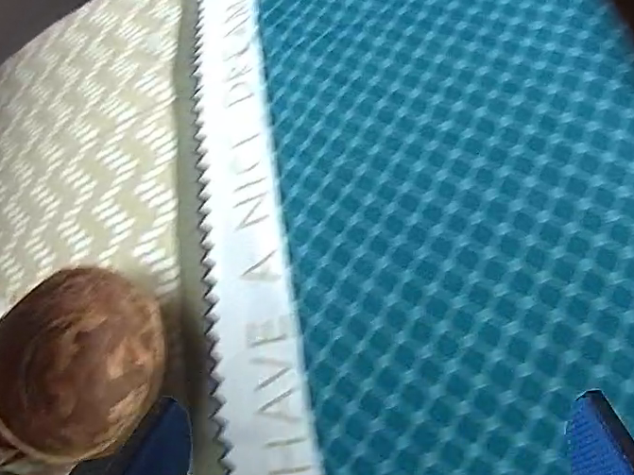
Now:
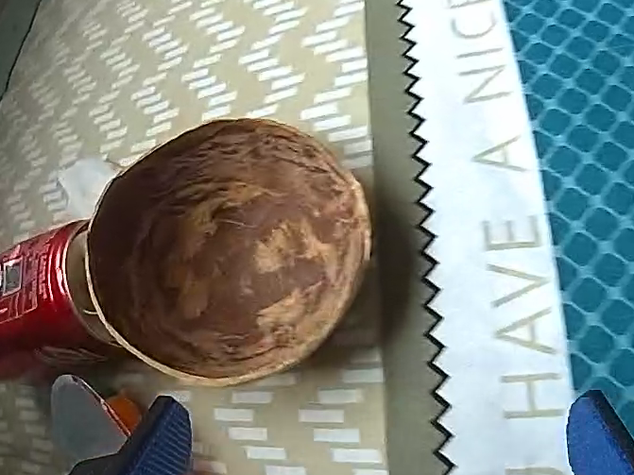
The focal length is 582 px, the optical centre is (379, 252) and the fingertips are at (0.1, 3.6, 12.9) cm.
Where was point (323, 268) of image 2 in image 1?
[147, 372]
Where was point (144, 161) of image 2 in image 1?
[21, 302]
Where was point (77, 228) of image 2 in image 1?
out of view
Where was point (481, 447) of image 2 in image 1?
out of view
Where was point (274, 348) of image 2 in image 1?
[118, 435]
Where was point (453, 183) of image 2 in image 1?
[228, 297]
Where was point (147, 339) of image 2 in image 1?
[35, 436]
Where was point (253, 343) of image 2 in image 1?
[105, 432]
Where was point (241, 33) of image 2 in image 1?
[94, 186]
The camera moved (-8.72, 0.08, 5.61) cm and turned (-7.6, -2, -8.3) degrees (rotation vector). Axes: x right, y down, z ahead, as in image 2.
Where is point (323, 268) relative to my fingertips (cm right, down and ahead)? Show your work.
Match in image 1: (147, 372)
Lens distortion: too large to triangulate
Depth ≈ 21.6 cm
Right of the camera = (x − centre x) × depth / focal length = (323 − 379) × 21.6 / 582 = -2.1 cm
Down from the camera = (y − centre y) × depth / focal length = (268 − 252) × 21.6 / 582 = 0.6 cm
From the fingertips = (right, down, depth) − fingertips = (-2.1, 0.6, 21.6) − (0.1, 3.6, 12.9) = (-2.2, -3.0, 8.7) cm
Would closing now pinch that exact spot? no
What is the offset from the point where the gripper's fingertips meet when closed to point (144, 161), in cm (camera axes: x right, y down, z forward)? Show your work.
Match in image 1: (21, 302)
Lens distortion: too large to triangulate
Depth ≈ 20.8 cm
Right of the camera ≈ -9.0 cm
Down from the camera ≈ -3.5 cm
From the fingertips = (right, down, depth) − fingertips = (-9.0, -3.5, 20.8) − (0.1, 3.6, 12.9) = (-9.1, -7.1, 7.9) cm
Would closing now pinch that exact spot? no
